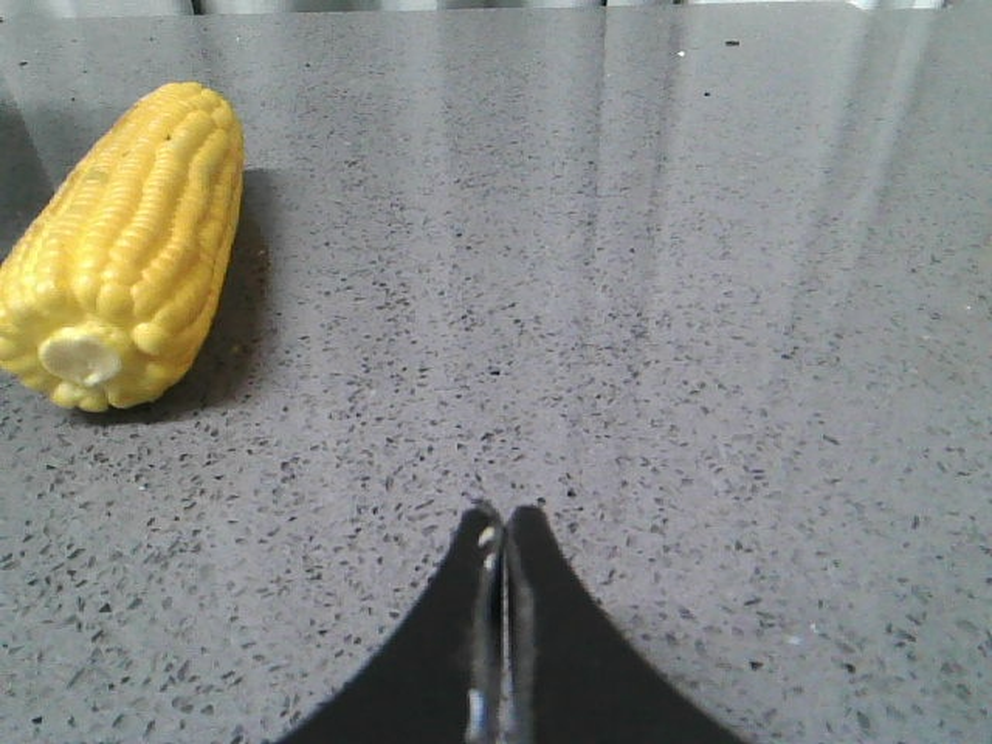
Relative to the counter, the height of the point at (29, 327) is 0.034 meters.
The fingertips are 0.039 meters off the counter.
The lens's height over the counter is 0.135 meters.
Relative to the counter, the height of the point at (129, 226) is 0.044 meters.
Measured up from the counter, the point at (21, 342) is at 0.029 meters.
